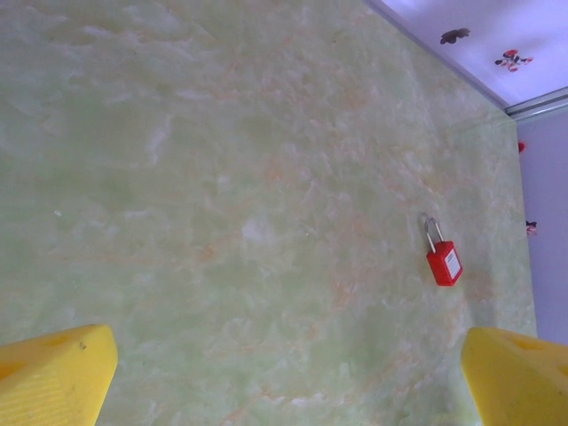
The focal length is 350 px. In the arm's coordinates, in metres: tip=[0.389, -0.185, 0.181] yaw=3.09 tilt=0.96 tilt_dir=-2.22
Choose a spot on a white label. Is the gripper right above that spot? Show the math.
White label: at (453, 264)
Where the gripper would land: (126, 304)
Gap right in the picture ≈ 0.379 m
Gap up in the picture ≈ 0.049 m
Picture right, in the arm's axes = (cos(yaw), sin(yaw)) = (cos(3.09), sin(3.09)) = (-0.999, 0.052)
Picture up, in the arm's axes = (-sin(yaw), cos(yaw)) = (-0.052, -0.999)
Move = gap right × picture right + gap up × picture up = 0.379 × (-0.999, 0.052) + 0.049 × (-0.052, -0.999) = (-0.381, -0.029) m
Target = tip + move = (0.389, -0.185) + (-0.381, -0.029) = (0.008, -0.214) m
Length of the move = √((-0.381)² + (-0.029)²) = 0.382 m
Lined up (within 0.02 m)? 0.382 ≥ 0.02, so no
